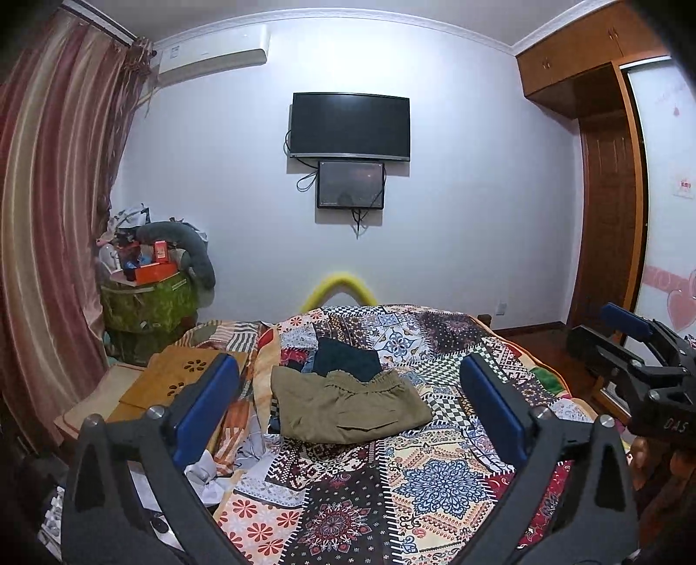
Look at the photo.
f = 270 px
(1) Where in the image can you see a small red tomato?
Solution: no small red tomato visible
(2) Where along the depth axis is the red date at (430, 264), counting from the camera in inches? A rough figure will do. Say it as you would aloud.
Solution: red date not visible
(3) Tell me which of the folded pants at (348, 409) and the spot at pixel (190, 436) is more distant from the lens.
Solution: the folded pants at (348, 409)
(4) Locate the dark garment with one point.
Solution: (345, 358)
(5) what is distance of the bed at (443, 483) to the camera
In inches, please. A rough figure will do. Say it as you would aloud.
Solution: eleven inches
